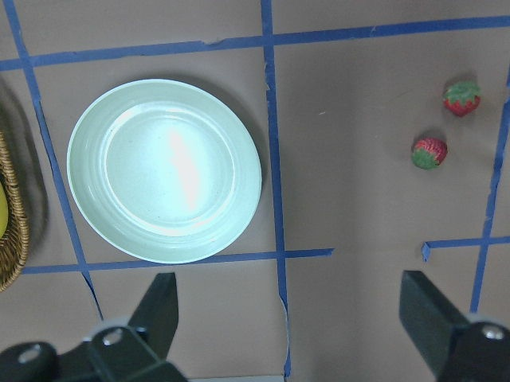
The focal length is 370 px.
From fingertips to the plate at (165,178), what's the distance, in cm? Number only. 27.0
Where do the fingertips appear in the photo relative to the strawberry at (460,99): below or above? below
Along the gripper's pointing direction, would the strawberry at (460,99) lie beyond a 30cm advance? nope
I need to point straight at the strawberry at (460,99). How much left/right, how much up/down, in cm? right by 17.0; up by 8.2
